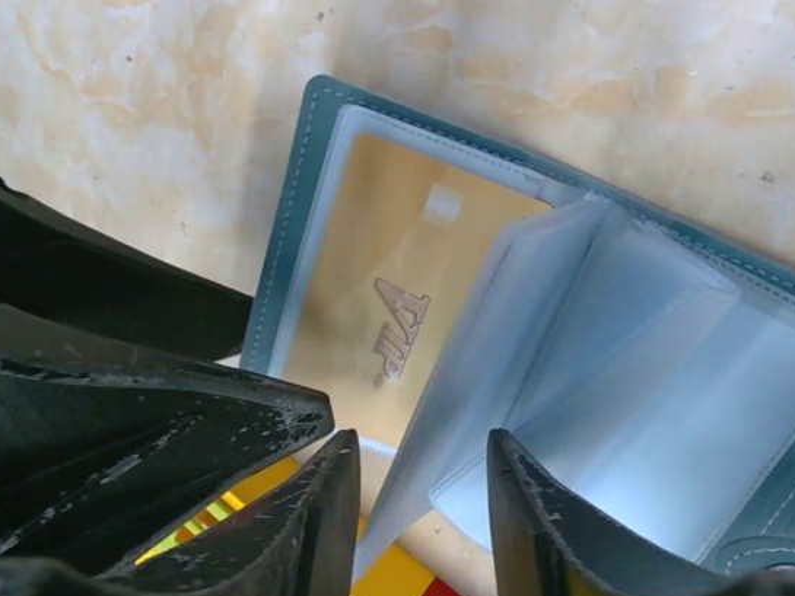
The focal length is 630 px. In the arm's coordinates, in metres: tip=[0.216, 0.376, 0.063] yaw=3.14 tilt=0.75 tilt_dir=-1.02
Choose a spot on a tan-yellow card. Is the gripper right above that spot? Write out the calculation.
Tan-yellow card: at (420, 214)
Where the gripper would land: (424, 440)
Gap right in the image: about -0.014 m
Gap up in the image: about 0.051 m
Image right, in the arm's axes = (cos(yaw), sin(yaw)) = (cos(3.14), sin(3.14)) = (-1.000, 0.002)
Image up, in the arm's axes = (-sin(yaw), cos(yaw)) = (-0.002, -1.000)
Move = gap right * image right + gap up * image up = -0.014 * (-1.000, 0.002) + 0.051 * (-0.002, -1.000) = (0.014, -0.051) m
Target = tip + move = (0.216, 0.376) + (0.014, -0.051) = (0.230, 0.325) m
Distance to move = sqrt(0.014^2 + (-0.051)^2) = 0.053 m
Lined up (within 0.02 m)? 0.053 >= 0.02, so no
